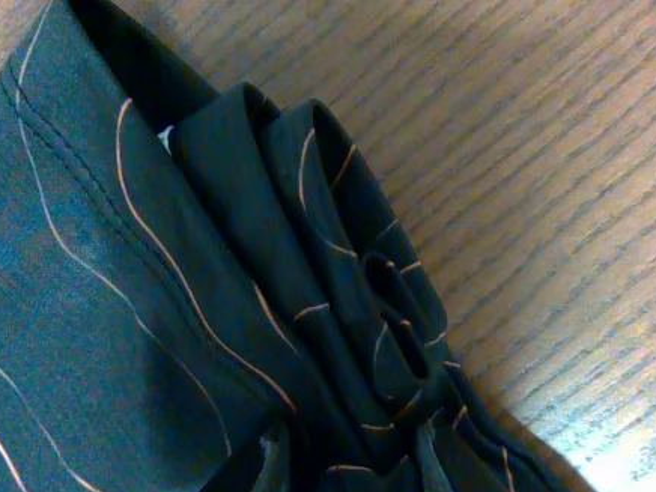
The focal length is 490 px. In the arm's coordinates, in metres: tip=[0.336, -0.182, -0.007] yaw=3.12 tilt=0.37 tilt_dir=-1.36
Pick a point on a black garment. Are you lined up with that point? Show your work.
Black garment: pixel (166, 370)
Where the gripper would land: (347, 444)
Error right in the picture ≈ -0.040 m
Error up in the picture ≈ 0.011 m
Picture right, in the arm's axes = (cos(yaw), sin(yaw)) = (cos(3.12), sin(3.12)) = (-1.000, 0.022)
Picture up, in the arm's axes = (-sin(yaw), cos(yaw)) = (-0.022, -1.000)
Move = error right × picture right + error up × picture up = -0.040 × (-1.000, 0.022) + 0.011 × (-0.022, -1.000) = (0.040, -0.012) m
New position = tip + move = (0.336, -0.182) + (0.040, -0.012) = (0.376, -0.194) m
Distance to move = √(0.040² + (-0.012)²) = 0.042 m
Lined up (within 0.02 m)? 0.042 ≥ 0.02, so no
